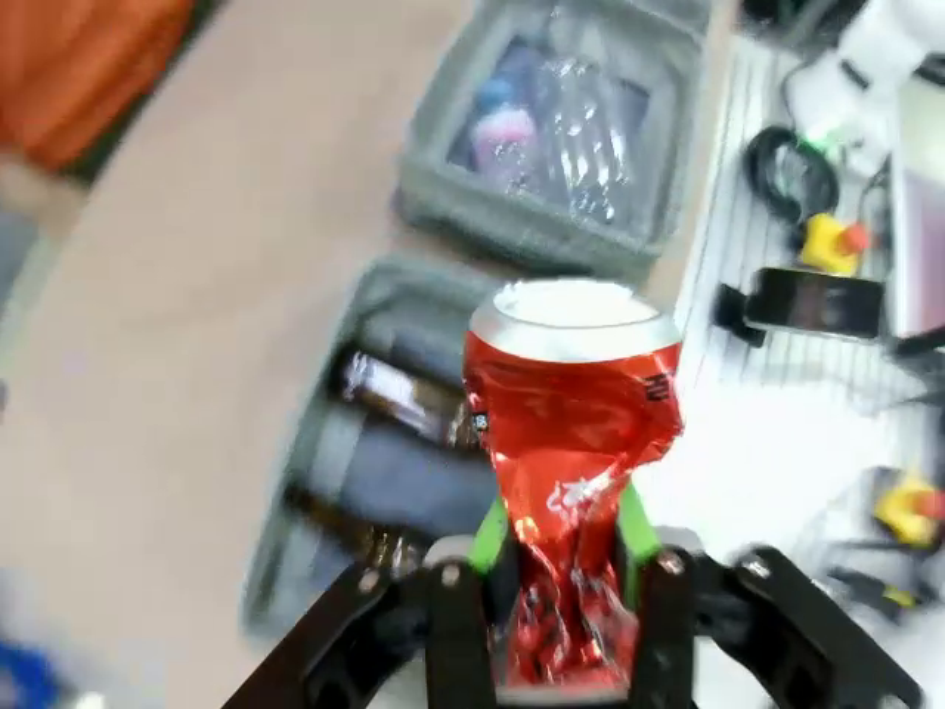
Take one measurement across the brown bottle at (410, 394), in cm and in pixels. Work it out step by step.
Actual size ≈ 3.5 cm
Endpoints: (399, 422), (418, 379)
Size in pixels = √((418 - 399)² + (422 - 379)²) = 47 px
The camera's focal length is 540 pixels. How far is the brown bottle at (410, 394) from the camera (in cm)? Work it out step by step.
Distance from the camera = focal length × actual size / size in pixels = 540 × 3.5 / 47 = 40.2 cm
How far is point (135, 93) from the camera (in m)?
0.503
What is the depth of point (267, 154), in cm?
46.5
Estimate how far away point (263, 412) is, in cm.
42.0
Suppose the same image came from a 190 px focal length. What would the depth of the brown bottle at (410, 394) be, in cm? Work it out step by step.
Distance from the camera = focal length × actual size / size in pixels = 190 × 3.5 / 47 = 14.1 cm
